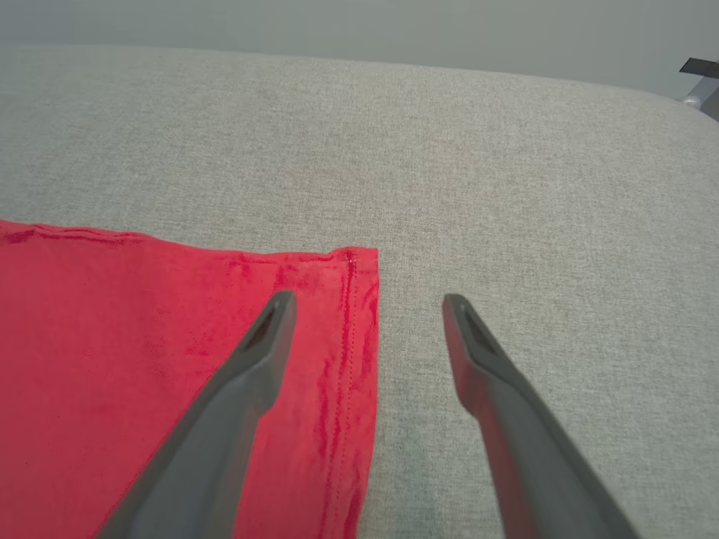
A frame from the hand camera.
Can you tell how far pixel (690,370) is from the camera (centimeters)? 18.6 cm
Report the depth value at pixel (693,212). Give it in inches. 9.5 in
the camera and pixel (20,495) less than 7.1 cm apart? No
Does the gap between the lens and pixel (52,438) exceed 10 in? No
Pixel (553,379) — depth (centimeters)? 17.8 cm
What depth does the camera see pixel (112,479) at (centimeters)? 15.0 cm
